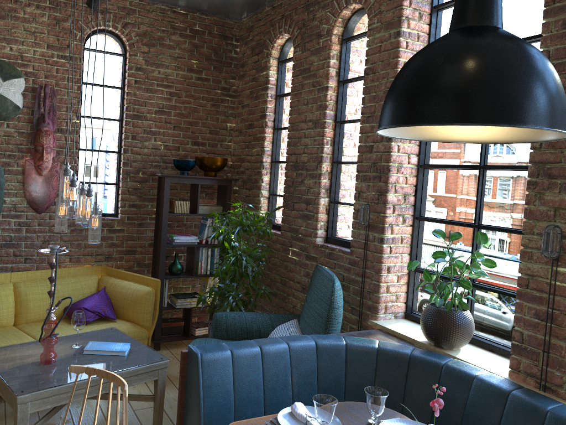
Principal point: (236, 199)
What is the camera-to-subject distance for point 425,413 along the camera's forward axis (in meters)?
2.46

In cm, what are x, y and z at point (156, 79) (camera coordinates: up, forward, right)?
(118, 475, -79)

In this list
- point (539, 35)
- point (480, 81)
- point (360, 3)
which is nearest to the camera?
point (480, 81)

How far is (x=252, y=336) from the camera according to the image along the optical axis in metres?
3.58

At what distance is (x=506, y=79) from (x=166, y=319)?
13.6ft

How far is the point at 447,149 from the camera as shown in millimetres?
3059

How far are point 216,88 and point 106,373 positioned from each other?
380 cm

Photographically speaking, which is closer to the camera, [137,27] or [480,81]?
[480,81]

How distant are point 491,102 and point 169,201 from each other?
3.74 metres

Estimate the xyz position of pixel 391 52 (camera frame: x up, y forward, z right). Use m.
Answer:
(0.94, 3.12, 0.99)

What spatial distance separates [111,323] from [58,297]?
0.52 metres

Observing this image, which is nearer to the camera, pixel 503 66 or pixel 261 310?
pixel 503 66

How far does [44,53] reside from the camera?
4.29m

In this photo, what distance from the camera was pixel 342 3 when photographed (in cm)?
358

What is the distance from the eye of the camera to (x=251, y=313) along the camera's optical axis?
144 inches

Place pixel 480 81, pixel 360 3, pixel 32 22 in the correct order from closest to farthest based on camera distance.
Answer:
pixel 480 81 → pixel 360 3 → pixel 32 22

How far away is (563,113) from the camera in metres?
1.27

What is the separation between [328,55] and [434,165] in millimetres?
1219

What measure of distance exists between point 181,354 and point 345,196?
72.1 inches

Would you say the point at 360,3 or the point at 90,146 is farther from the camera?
the point at 90,146

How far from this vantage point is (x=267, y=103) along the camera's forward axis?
4.56 m

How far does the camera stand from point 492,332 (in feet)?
8.98

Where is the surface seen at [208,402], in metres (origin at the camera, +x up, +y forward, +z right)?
(-0.97, 2.34, -0.13)
